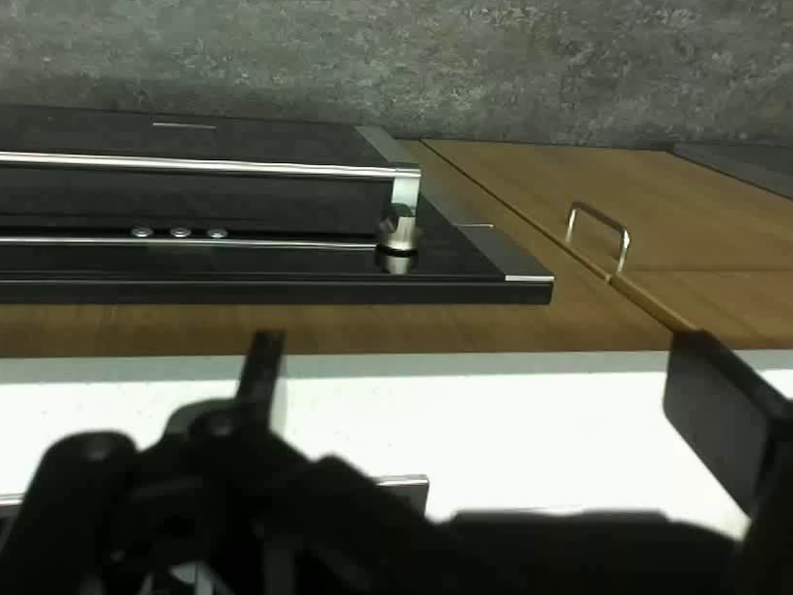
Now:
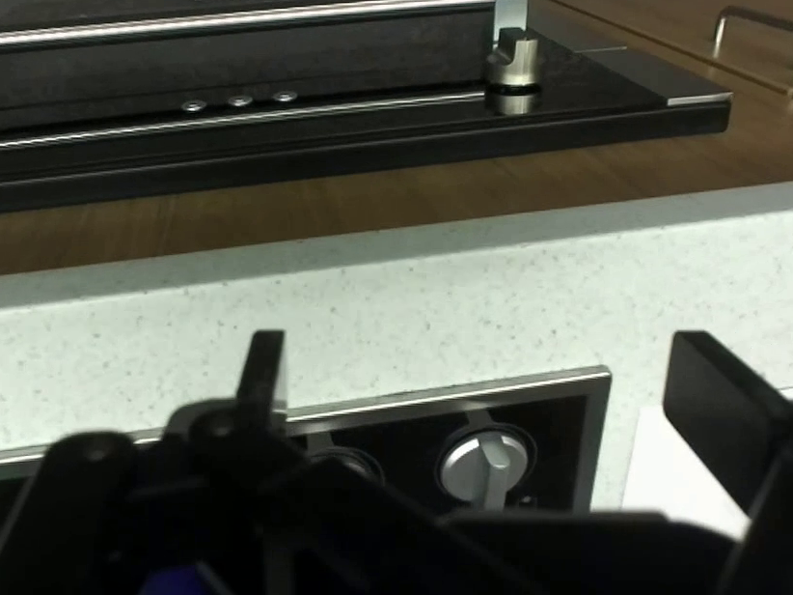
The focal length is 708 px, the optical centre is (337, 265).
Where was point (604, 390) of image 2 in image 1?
[423, 494]
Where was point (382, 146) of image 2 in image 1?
[287, 286]
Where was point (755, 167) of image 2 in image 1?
[560, 336]
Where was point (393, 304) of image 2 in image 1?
hidden
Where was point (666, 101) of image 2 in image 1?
[505, 277]
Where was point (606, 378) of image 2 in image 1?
[425, 484]
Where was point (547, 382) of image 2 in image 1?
[383, 483]
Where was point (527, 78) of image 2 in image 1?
[406, 245]
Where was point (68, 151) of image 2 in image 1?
[35, 259]
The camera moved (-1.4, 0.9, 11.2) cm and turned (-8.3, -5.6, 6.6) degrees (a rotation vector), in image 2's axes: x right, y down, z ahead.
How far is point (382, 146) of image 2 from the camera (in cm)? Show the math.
Match in image 1: (287, 286)
Lens distortion: small
Without the rotation = (287, 286) rotated by (8.3, 5.6, -6.6) degrees = (353, 185)
Disparity in y = 185 - 146 = 39 px
Pixels from centre = 185 - 265 = -80 px
Depth = (focal length * move down - pixels from centre * move ahead) / disparity = (708 * 0.9 - (-80) * 11.2) / 39 = (637.2 - (-896)) / 39 = 1533.2 / 39 = 39.3 cm
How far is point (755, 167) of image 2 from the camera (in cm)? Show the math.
Match in image 1: (560, 336)
Lens distortion: small
Without the rotation = (560, 336) rotated by (8.3, 5.6, -6.6) degrees = (639, 203)
Disparity in x = 639 - 755 = -116 px
Pixels from centre = 639 - 337 = 302 px
Depth = (focal length * move right - pixels from centre * move ahead) / disparity = (708 * (-1.4) - 302 * 11.2) / (-116) = (-991.2 - 3382.4) / (-116) = -4373.6 / (-116) = 37.7 cm
